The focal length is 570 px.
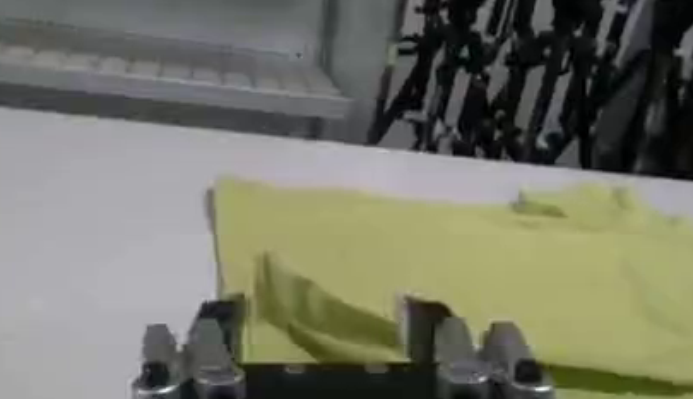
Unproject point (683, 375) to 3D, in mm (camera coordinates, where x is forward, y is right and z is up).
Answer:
(316, 174, -91)

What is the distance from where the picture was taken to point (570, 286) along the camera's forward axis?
404 millimetres

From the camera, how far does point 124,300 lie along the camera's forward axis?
11.17 inches

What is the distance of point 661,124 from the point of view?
1446 mm

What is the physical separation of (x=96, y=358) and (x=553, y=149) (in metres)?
1.367

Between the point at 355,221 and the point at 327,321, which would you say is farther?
the point at 355,221

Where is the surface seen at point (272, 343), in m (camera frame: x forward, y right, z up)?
(0.274, -0.036, -0.069)

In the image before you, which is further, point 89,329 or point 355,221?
point 355,221

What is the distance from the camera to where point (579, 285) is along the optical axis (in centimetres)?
41.0

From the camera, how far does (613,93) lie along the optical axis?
1495 mm

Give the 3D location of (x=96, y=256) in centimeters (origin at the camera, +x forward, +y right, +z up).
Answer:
(31.6, -14.5, -3.3)

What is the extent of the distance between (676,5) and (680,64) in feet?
0.450

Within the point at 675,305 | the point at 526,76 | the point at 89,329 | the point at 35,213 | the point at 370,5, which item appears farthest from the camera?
the point at 526,76

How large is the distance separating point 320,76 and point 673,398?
3.280 feet

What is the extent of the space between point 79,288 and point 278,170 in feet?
0.766

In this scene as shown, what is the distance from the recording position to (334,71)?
1.197 meters

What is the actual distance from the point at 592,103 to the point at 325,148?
119.7 cm

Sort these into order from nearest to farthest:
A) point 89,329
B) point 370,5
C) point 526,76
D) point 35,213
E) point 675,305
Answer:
1. point 89,329
2. point 35,213
3. point 675,305
4. point 370,5
5. point 526,76

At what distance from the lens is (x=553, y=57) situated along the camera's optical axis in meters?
1.305

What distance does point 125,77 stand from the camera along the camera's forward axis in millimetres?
940

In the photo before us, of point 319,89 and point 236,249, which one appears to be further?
point 319,89

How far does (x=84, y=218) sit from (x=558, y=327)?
0.300 m

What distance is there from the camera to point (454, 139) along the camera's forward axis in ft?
3.920
